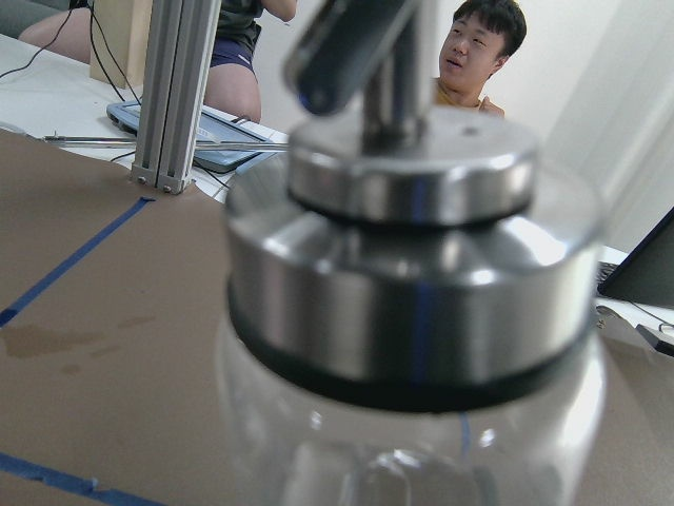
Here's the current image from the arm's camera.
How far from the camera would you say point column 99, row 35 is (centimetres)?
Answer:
113.9 centimetres
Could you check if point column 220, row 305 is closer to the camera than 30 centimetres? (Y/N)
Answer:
N
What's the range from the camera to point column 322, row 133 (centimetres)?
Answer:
32.7 centimetres
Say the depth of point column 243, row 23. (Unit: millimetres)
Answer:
1541 millimetres
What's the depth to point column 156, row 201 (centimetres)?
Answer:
59.0 centimetres
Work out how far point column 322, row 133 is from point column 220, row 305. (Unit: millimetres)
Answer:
222 millimetres
